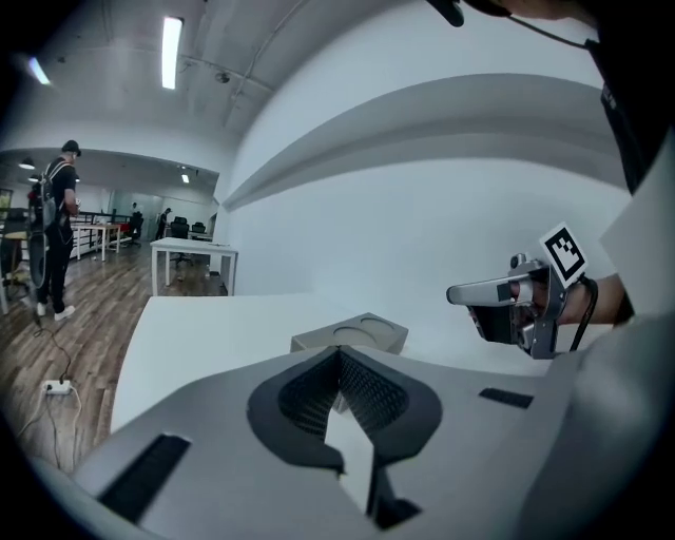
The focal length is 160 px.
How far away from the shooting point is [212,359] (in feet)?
0.716

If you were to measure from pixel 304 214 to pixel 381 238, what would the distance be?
0.506m

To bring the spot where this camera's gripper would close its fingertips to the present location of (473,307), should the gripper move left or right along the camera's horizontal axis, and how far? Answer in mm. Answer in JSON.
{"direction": "right", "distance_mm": 177}

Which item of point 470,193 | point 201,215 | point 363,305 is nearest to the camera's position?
point 470,193

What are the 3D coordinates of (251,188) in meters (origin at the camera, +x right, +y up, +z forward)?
(-0.952, 0.895, 1.522)

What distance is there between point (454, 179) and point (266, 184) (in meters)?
1.496

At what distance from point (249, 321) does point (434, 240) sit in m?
0.554

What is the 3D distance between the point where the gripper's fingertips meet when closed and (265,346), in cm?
27.2

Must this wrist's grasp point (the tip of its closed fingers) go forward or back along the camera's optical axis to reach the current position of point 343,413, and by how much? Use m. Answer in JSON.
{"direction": "forward", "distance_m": 0.073}

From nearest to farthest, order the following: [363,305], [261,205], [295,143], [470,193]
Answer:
[470,193]
[363,305]
[295,143]
[261,205]

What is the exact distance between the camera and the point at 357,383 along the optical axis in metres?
0.087

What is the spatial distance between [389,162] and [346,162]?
0.768 ft

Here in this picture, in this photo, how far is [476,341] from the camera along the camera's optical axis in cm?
31.6

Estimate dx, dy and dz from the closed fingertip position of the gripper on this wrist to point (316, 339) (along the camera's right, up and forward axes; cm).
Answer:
(-4.4, -6.5, 14.5)

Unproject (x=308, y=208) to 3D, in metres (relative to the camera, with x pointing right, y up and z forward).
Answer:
(-0.161, 0.333, 0.830)

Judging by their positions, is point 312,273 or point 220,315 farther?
point 312,273

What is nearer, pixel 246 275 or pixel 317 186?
pixel 317 186

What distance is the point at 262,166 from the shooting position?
3.281ft

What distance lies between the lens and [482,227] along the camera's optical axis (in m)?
0.322

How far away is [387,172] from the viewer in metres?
0.518

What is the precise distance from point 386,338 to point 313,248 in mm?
575

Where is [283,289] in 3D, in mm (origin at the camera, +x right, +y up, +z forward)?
(-342, -126, 960)

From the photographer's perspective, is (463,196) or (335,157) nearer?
(463,196)

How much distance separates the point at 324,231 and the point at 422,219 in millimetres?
433

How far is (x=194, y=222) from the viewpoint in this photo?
3587mm

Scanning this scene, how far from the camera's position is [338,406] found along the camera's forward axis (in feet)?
0.591

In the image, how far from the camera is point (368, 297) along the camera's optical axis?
21.75 inches
